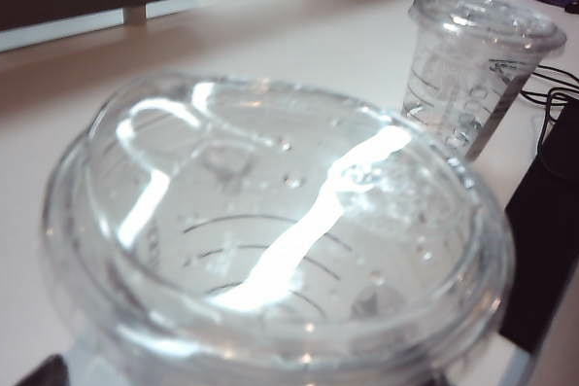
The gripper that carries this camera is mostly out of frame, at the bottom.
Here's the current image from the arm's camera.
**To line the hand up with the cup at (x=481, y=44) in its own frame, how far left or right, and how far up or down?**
right 5.1 inches; up 1.2 inches

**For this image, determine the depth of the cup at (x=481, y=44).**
around 10.6 inches

